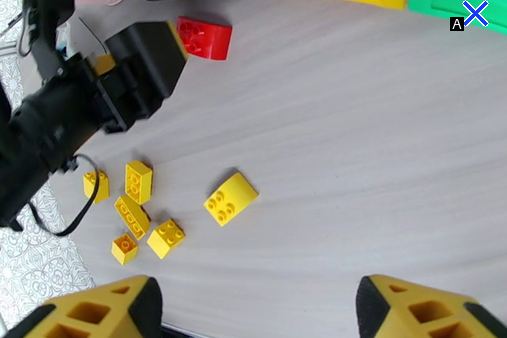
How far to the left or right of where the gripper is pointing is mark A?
right by 128mm
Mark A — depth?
146mm
